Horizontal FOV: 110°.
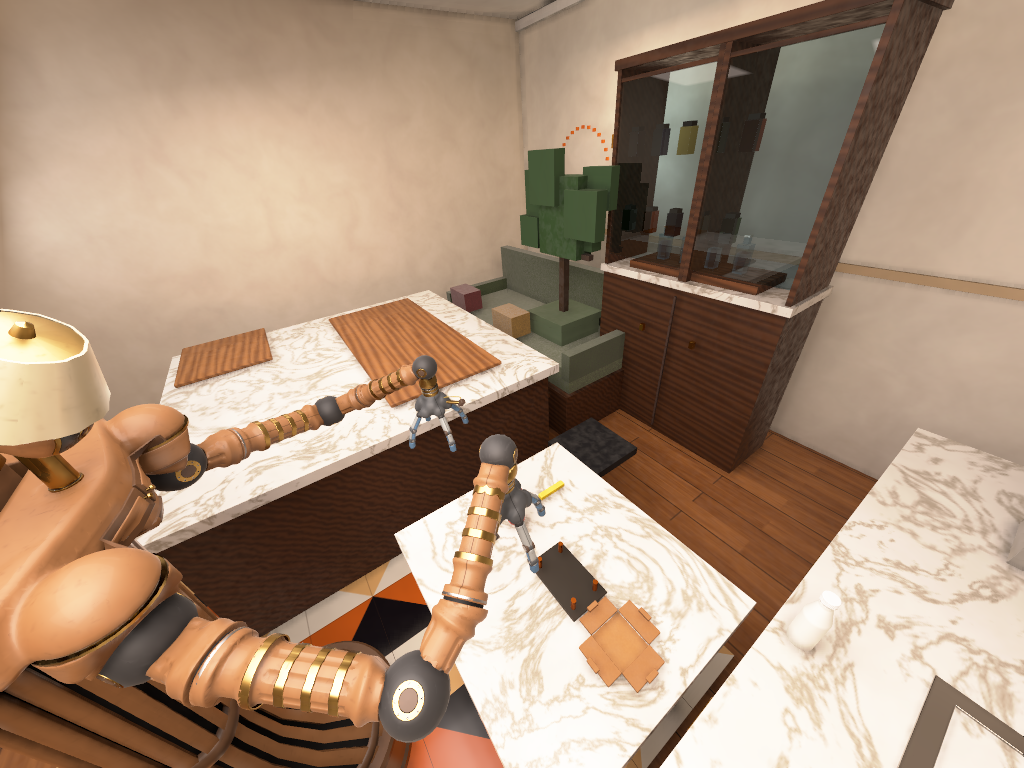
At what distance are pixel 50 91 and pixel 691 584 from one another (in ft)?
14.13

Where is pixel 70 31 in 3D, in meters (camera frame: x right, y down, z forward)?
(-2.653, -2.118, 2.165)

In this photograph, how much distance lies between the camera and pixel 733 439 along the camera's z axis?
2.44m

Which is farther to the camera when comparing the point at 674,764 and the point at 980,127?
the point at 980,127

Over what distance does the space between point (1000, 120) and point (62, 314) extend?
18.220 feet

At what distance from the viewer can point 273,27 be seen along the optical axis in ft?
8.60

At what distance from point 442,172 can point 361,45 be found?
1089 mm

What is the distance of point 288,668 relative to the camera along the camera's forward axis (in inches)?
21.36

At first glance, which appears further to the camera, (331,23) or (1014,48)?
(331,23)

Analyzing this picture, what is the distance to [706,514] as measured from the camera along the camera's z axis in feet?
7.58

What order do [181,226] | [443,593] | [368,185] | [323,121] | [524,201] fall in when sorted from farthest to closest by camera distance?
1. [524,201]
2. [368,185]
3. [323,121]
4. [181,226]
5. [443,593]

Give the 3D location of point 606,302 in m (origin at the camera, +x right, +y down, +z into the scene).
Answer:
(0.773, -0.666, 2.945)

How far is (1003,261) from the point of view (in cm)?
171.3

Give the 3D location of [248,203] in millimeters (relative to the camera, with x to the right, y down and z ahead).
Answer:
(-2153, -1475, 2943)

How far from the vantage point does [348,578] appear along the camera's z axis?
204.9cm

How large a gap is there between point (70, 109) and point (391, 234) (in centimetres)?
210.1

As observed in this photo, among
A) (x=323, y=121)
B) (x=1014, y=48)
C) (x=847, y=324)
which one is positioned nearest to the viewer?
(x=1014, y=48)

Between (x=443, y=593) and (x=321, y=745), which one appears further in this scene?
(x=321, y=745)

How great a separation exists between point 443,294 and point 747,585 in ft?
12.41

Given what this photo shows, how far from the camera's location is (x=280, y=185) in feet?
9.88

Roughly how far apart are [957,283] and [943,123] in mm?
769

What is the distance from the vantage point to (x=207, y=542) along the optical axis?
1512mm

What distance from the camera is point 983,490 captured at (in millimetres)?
1229
